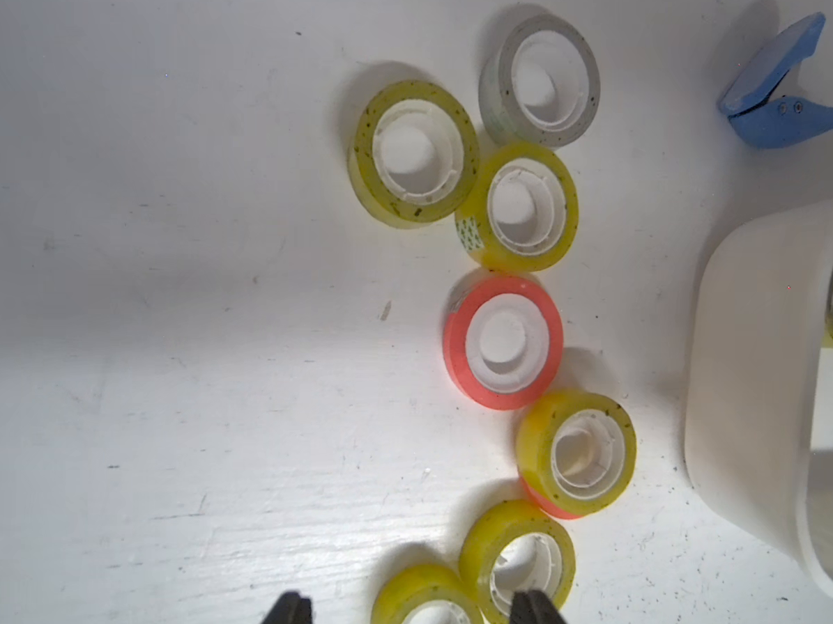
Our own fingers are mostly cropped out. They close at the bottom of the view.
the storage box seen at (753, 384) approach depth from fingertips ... 4 inches
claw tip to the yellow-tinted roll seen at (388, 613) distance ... 4 inches
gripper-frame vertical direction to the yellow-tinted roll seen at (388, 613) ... down
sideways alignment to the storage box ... 6 inches right
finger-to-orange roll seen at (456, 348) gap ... 4 inches
